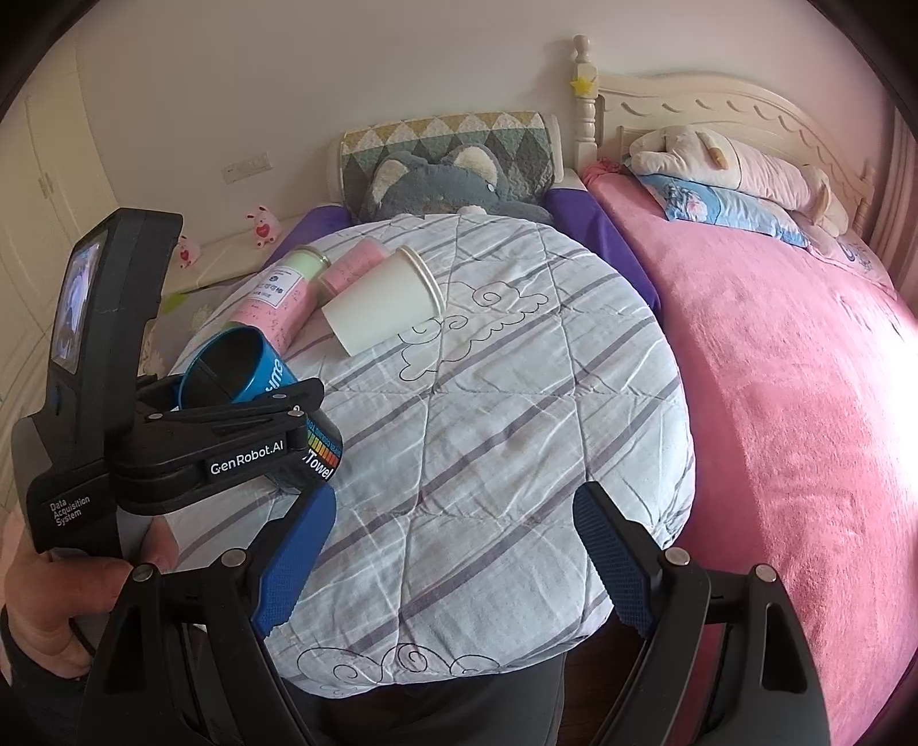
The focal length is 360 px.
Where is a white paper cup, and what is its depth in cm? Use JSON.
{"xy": [396, 296], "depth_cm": 28.2}
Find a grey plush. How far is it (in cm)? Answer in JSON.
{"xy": [428, 187], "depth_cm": 84.9}
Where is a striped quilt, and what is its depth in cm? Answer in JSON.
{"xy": [454, 566], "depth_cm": 18.7}
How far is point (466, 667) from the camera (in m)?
0.16
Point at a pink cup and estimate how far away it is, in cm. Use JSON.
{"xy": [368, 252], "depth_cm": 32.5}
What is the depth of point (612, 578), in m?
0.08
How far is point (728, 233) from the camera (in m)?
0.69
